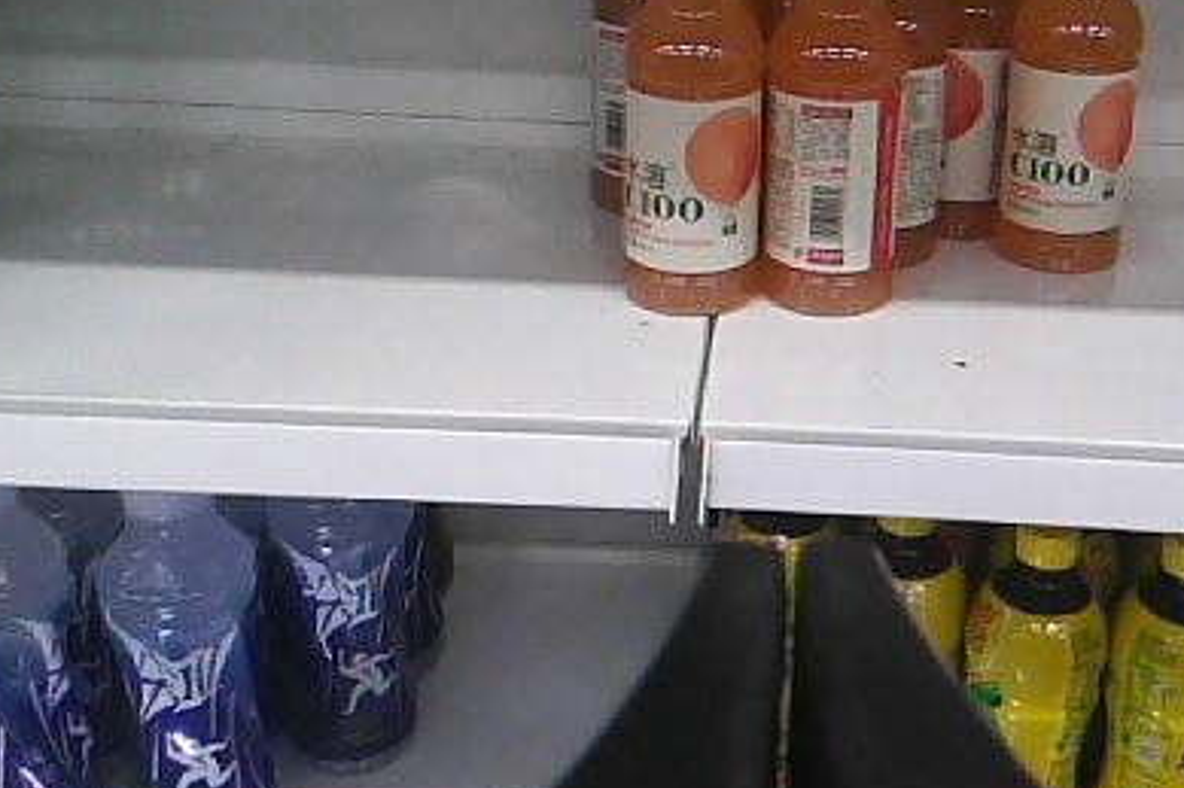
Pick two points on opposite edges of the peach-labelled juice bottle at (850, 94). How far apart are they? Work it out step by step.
True size ≈ 5.8 cm
Opposite edges: (770, 88), (900, 98)
Apparent size = √((900 - 770)² + (98 - 88)²) = 130 px
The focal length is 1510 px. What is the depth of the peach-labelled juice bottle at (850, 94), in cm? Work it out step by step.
Depth = focal length × true size / apparent size = 1510 × 5.8 / 130 = 67.4 cm
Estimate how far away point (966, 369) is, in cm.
66.0
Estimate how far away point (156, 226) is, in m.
0.77
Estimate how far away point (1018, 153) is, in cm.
75.5
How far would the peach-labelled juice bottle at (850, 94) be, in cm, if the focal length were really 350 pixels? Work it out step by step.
Depth = focal length × true size / apparent size = 350 × 5.8 / 130 = 15.6 cm
